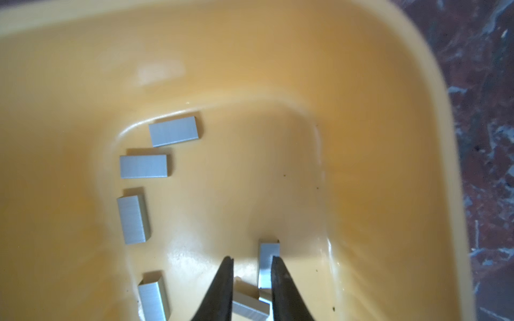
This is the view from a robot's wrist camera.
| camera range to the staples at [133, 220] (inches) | 4 |
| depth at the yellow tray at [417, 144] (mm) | 60 |
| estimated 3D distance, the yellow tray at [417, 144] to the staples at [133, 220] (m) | 0.14 |
